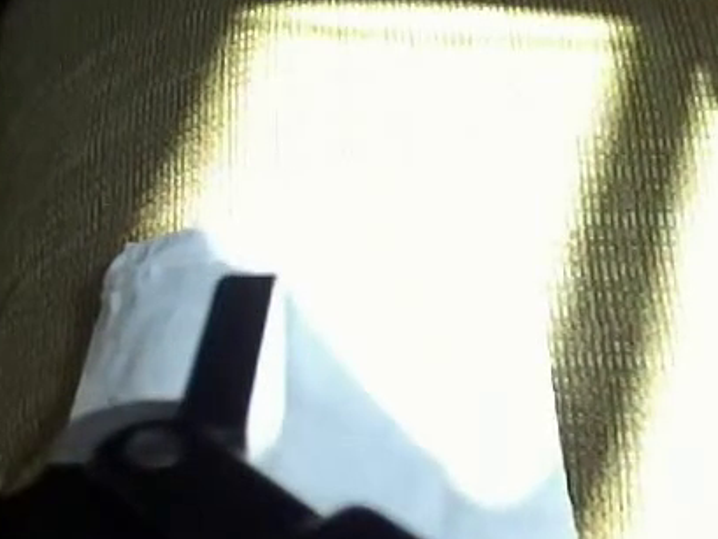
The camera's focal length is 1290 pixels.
Compute the depth of the cloth at pixel [385, 462] in camera coordinates. I need it in cm.
approximately 47.0 centimetres
For this photo, is pixel [562, 471] or pixel [653, 67] closer to the camera?
pixel [562, 471]
Length of the straight line joining pixel [636, 334] and the cloth at pixel [385, 462], in cm?
approximately 11.0 centimetres
What distance separates pixel [425, 134] from the camera, in cm?
approximately 53.7 centimetres
Calculate the distance from pixel [653, 67] to pixel [562, 471]. I need it in cm.
approximately 18.9 centimetres
Depth reading at pixel [278, 188], in cm?
approximately 52.6 centimetres
